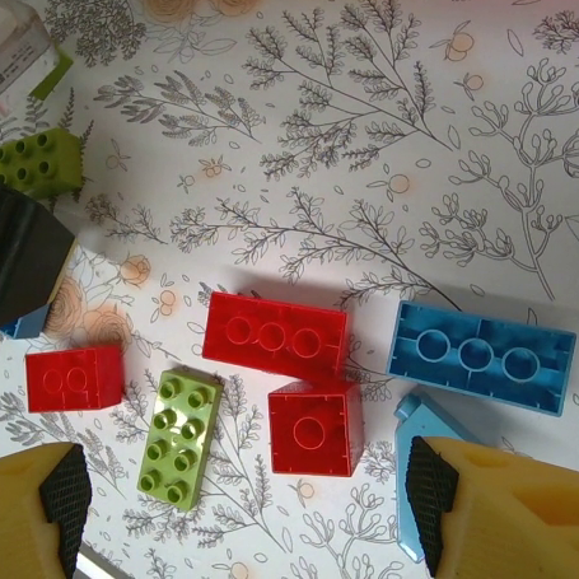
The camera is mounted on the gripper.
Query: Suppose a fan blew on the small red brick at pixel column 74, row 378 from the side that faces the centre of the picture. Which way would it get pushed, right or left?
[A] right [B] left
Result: B
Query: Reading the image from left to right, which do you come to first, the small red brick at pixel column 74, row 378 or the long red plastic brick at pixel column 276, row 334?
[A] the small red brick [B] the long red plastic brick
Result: A
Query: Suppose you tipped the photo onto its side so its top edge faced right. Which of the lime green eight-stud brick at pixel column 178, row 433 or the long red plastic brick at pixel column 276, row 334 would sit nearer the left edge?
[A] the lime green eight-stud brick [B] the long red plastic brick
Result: A
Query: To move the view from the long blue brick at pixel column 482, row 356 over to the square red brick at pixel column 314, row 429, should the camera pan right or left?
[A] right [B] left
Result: B
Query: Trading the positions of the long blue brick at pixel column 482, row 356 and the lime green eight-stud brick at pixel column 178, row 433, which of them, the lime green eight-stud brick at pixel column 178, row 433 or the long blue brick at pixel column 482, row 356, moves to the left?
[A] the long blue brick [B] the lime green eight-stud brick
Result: A
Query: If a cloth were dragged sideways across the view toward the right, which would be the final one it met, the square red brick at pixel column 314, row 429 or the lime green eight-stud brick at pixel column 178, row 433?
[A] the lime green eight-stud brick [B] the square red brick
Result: B
